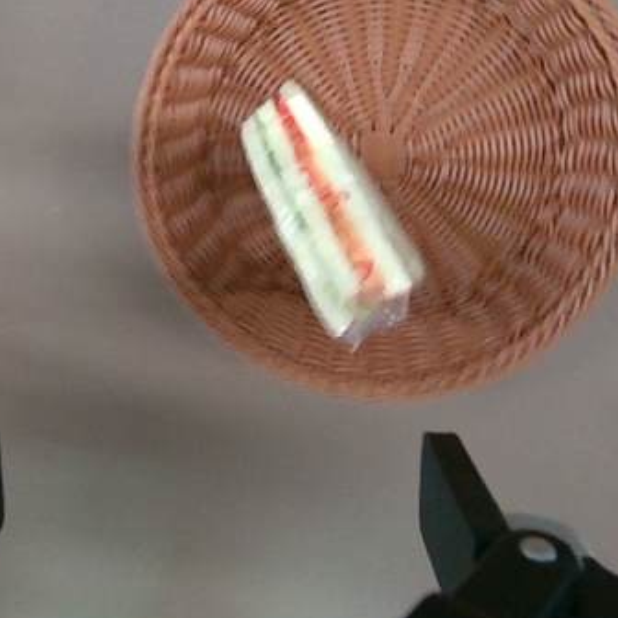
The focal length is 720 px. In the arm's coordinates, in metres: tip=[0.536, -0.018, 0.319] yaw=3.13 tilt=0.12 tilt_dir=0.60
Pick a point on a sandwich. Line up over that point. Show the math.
Sandwich: pixel (330, 214)
Spot straight below the gripper: (285, 212)
Gap right in the picture ≈ 0.024 m
Gap up in the picture ≈ 0.001 m
Picture right, in the arm's axes = (cos(yaw), sin(yaw)) = (cos(3.13), sin(3.13)) = (-1.000, 0.012)
Picture up, in the arm's axes = (-sin(yaw), cos(yaw)) = (-0.012, -1.000)
Move = gap right × picture right + gap up × picture up = 0.024 × (-1.000, 0.012) + 0.001 × (-0.012, -1.000) = (-0.024, -0.001) m
Goal = tip + move = (0.536, -0.018) + (-0.024, -0.001) = (0.512, -0.019) m
Distance to move = √((-0.024)² + (-0.001)²) = 0.024 m
Lined up to begin with (within 0.02 m)? 0.024 ≥ 0.02, so no
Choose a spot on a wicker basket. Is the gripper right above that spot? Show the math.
Wicker basket: pixel (539, 59)
Spot straight below the gripper: (285, 212)
Gap right in the picture ≈ 0.148 m
Gap up in the picture ≈ 0.078 m
Picture right, in the arm's axes = (cos(yaw), sin(yaw)) = (cos(3.13), sin(3.13)) = (-1.000, 0.012)
Picture up, in the arm's axes = (-sin(yaw), cos(yaw)) = (-0.012, -1.000)
Move = gap right × picture right + gap up × picture up = 0.148 × (-1.000, 0.012) + 0.078 × (-0.012, -1.000) = (-0.149, -0.076) m
Goal = tip + move = (0.536, -0.018) + (-0.149, -0.076) = (0.387, -0.094) m
Distance to move = √((-0.149)² + (-0.076)²) = 0.167 m
Lined up (within 0.02 m)? 0.167 ≥ 0.02, so no
